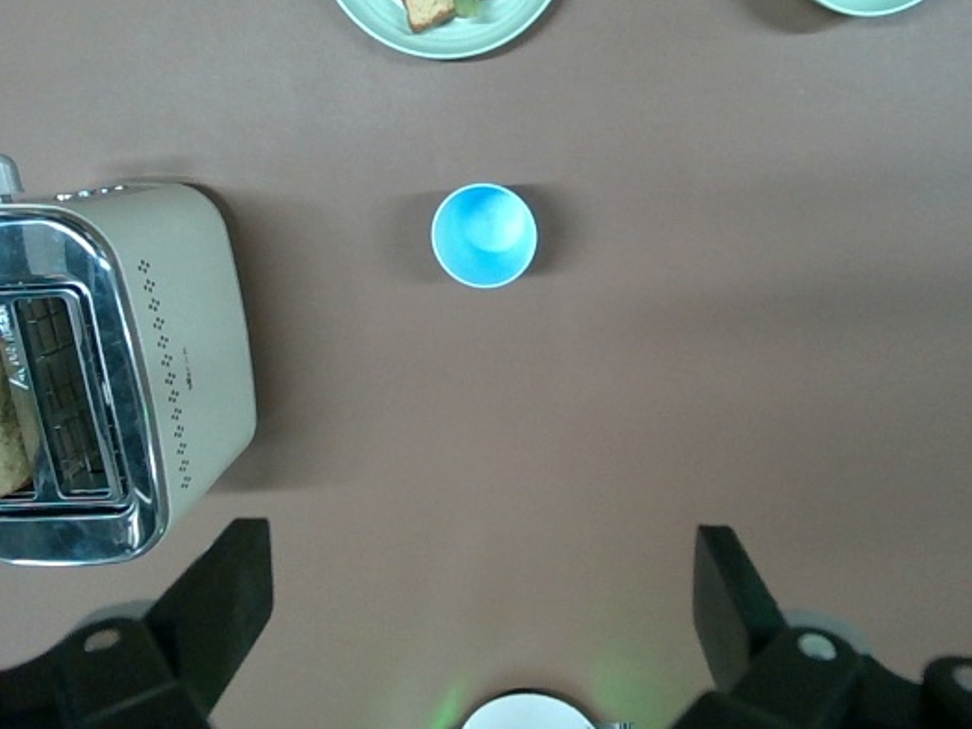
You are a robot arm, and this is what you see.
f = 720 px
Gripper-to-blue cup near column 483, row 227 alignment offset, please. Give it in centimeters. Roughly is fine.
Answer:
Shift it 3 centimeters to the left and 8 centimeters up.
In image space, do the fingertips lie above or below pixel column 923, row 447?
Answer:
In the photo, the fingertips are below pixel column 923, row 447.
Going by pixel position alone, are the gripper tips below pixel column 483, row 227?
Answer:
Yes.
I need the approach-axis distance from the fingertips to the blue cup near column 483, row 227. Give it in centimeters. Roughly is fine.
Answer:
Approx. 43 centimeters.
